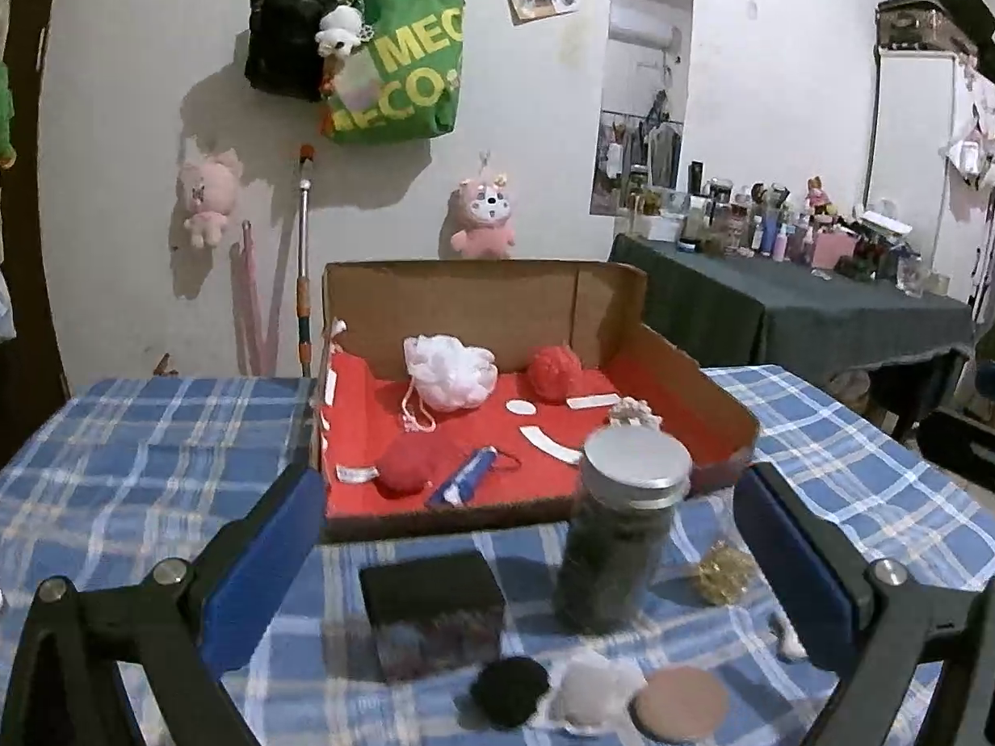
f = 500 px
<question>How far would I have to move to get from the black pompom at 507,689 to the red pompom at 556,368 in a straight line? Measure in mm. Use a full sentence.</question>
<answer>A string stretched from the black pompom at 507,689 to the red pompom at 556,368 would measure 352 mm.</answer>
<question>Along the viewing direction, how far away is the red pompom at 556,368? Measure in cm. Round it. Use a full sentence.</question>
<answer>Measured from the camera, the red pompom at 556,368 is 52 cm away.</answer>
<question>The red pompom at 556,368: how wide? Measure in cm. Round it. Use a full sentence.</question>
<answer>Side to side, the width of the red pompom at 556,368 is about 6 cm.</answer>
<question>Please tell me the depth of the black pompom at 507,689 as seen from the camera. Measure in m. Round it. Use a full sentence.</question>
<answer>The distance from the camera to the black pompom at 507,689 is 0.20 m.</answer>
